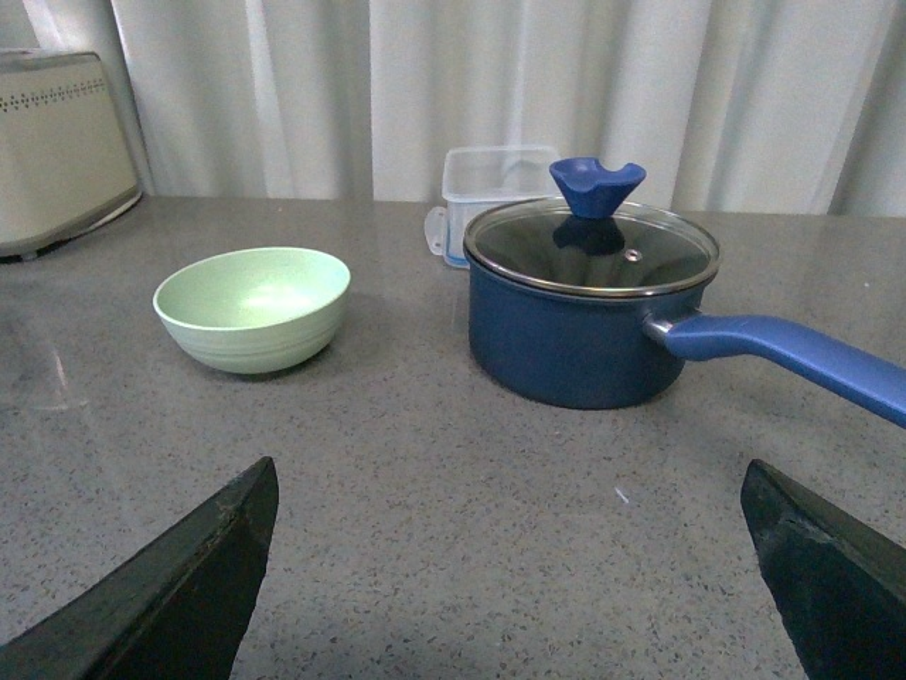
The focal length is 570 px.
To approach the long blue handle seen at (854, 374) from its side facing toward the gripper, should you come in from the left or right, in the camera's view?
Left.
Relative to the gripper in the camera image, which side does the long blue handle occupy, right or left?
Right.
